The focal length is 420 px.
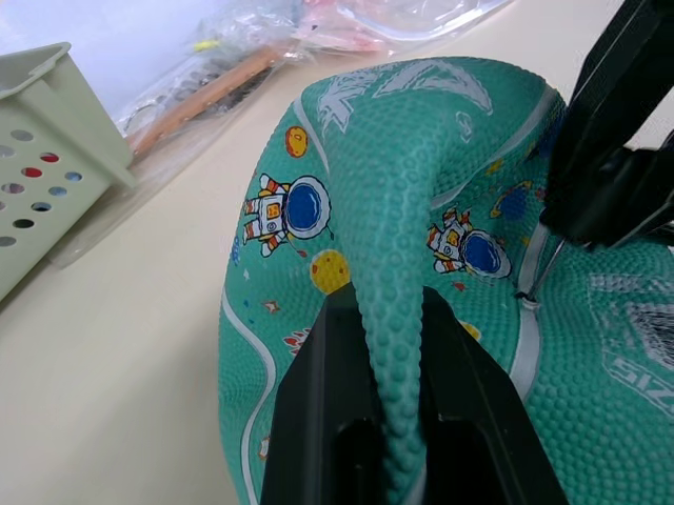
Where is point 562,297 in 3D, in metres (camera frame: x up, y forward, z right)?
(-0.013, 0.118, 0.064)

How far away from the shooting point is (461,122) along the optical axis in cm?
7.8

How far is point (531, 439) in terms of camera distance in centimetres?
5.6

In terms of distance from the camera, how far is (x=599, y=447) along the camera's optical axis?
82mm

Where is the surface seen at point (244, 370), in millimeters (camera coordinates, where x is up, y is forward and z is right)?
(-39, 135, -30)

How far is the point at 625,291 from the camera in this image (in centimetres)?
12.0

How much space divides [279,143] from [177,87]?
0.459m

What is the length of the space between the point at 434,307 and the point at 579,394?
42mm

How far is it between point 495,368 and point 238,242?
9.3 cm

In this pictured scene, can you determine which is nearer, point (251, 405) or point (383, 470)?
point (383, 470)

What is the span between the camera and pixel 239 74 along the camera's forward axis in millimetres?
487

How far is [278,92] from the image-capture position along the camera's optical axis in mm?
475

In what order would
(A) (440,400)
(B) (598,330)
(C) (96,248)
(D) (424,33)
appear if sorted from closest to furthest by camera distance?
(A) (440,400) < (B) (598,330) < (C) (96,248) < (D) (424,33)

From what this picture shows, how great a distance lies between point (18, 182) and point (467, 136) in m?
0.335

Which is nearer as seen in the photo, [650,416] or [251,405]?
[650,416]

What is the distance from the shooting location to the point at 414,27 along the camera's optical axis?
0.489 meters

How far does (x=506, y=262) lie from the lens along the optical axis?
12.4 cm
